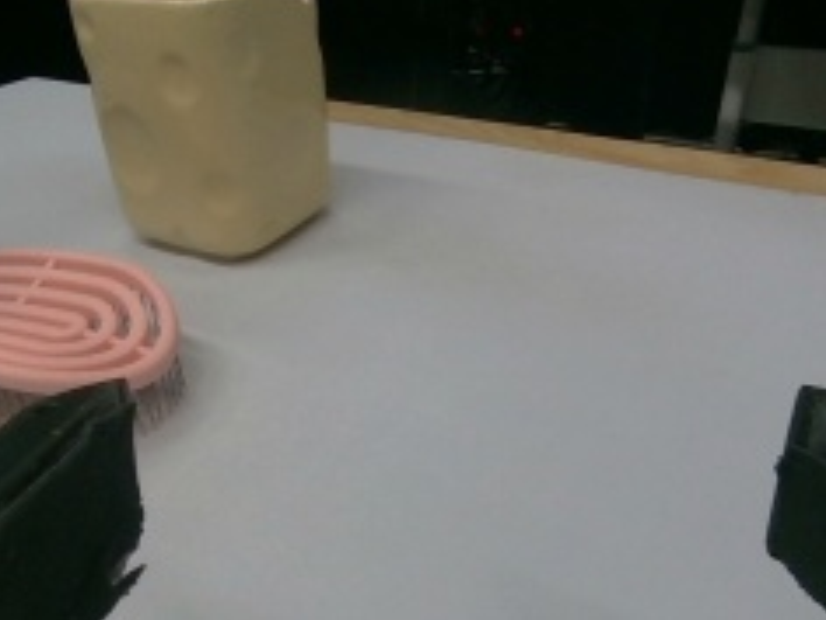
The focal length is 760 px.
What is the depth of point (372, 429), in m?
0.247
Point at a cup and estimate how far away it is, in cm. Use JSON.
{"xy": [194, 33], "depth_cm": 28.5}
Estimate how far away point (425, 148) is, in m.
0.459
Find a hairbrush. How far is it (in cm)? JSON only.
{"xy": [29, 324], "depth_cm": 25.3}
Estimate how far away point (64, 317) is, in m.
0.255
